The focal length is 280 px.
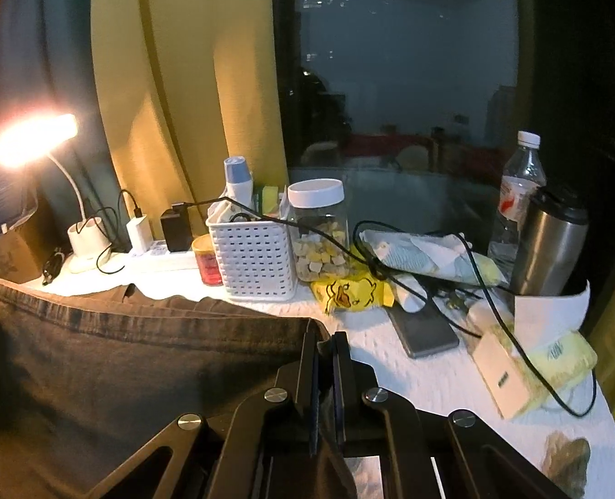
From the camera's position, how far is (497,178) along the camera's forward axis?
54.6cm

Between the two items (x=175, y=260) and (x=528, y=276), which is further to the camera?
(x=175, y=260)

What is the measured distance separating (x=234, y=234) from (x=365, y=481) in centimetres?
28.6

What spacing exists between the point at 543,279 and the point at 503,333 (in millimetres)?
113

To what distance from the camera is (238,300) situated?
0.371 meters

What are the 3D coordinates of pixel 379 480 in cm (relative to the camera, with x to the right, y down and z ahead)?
(5.4, 18.0, 15.9)

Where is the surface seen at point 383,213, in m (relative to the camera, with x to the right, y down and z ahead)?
(0.165, -0.081, 0.597)

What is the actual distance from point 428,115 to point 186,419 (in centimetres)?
61.2

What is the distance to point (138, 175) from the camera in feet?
1.344

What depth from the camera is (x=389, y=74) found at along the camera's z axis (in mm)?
458

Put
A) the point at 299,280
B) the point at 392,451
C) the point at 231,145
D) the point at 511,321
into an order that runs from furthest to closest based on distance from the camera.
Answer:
the point at 299,280 → the point at 231,145 → the point at 511,321 → the point at 392,451

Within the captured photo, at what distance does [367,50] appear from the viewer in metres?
0.436

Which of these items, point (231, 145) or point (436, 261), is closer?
point (436, 261)

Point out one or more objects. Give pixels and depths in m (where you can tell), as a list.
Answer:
- clear jar (320, 257)
- water bottle (518, 196)
- white basket (254, 260): 0.337 m
- red tin (207, 260): 0.383 m
- window (400, 87)
- white power bank (505, 374): 0.190 m

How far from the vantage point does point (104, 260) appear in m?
0.464

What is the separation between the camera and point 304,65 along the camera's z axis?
1.493ft

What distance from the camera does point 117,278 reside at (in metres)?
0.422

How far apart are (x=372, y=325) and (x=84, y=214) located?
598 millimetres
